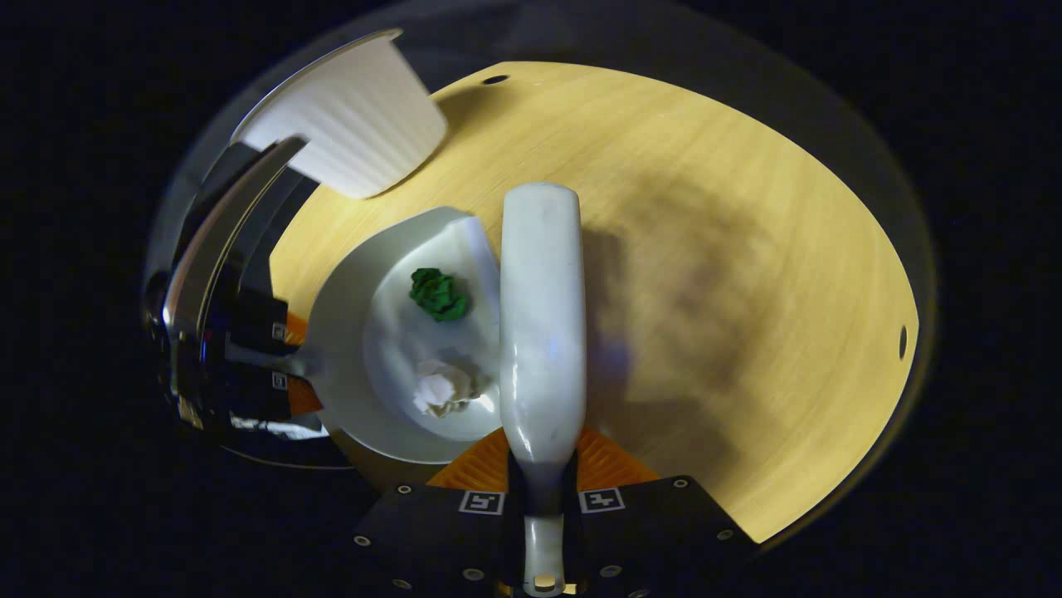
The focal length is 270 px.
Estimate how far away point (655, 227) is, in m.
0.198
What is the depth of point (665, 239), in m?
0.195
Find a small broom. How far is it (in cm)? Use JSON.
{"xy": [541, 316], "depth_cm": 10.7}
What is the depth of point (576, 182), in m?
0.216
